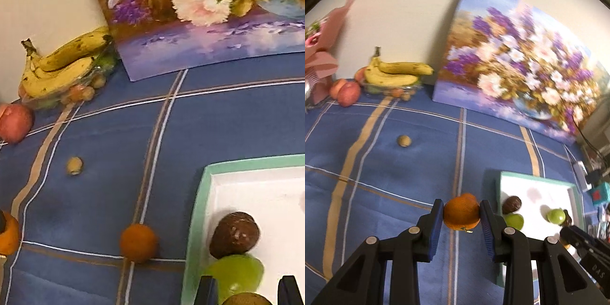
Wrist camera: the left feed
Q: the dark brown fruit seen at column 235, row 235 further than 9.6 centimetres from cam
(Y/N)
A: Y.
Q: hey which is further back, the green apple seen at column 238, row 271 or the loose orange seen at column 138, row 242
A: I think the loose orange.
Q: Is the camera more than 20 centimetres away from pixel column 52, row 191? (Y/N)
A: Y.
Q: How much distance separates the camera from pixel column 171, row 137?
A: Its depth is about 35.9 centimetres.
